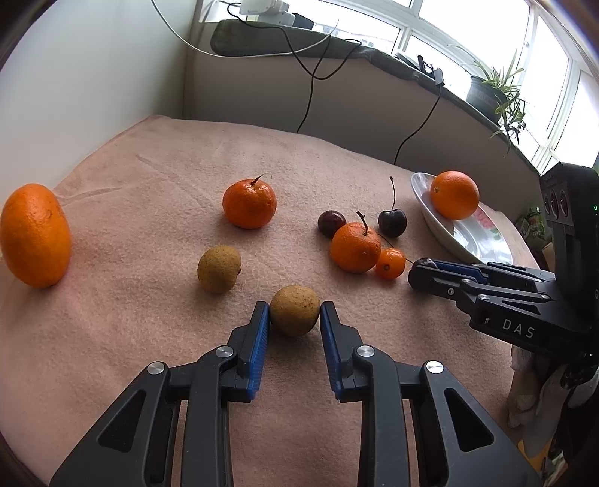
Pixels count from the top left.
> How far would I have to move to get from the spot at 354,183 to the longan at 295,310 in a straight line, in centimetres? No need to be exact.
20
> what is distance of the longan at 295,310 to the camera
Answer in centimetres. No need to be exact.
11
> What's the camera's distance to the pink cloth at 150,318, in centimetres? No need to be exact.
11
> I'd like to know which is nearer the camera: the spot at 451,357 or the spot at 373,166.
spot at 451,357
> What depth would a depth sensor at the camera report for the spot at 217,250, in centimetres? No need to be exact.
12
> Quick one: depth of the spot at 354,183, in centimetres? No need to be exact.
26
> Is it the case that the spot at 453,253 is closer to the camera than the spot at 465,308?
No.
> How far off is the pink cloth at 150,318 from the spot at 451,357, in centimetres? No need to be exact.
20
